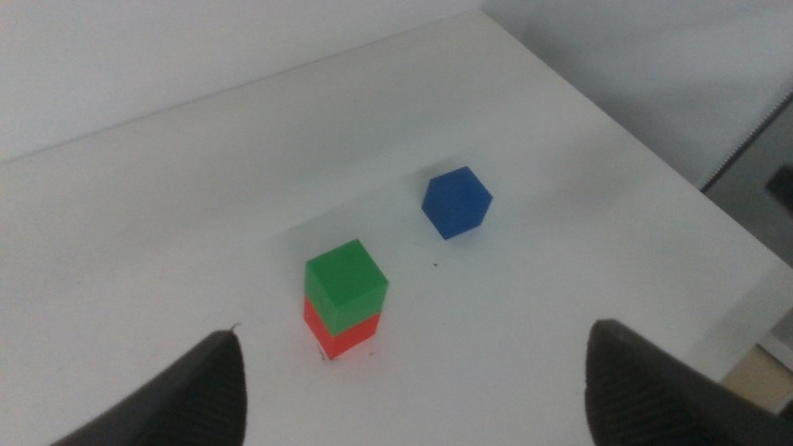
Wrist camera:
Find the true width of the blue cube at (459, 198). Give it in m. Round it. around 0.07 meters
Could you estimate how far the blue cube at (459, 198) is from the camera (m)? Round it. around 0.58 meters
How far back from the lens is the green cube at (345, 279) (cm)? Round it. around 45 centimeters
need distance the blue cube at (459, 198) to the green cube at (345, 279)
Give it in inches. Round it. around 7 inches
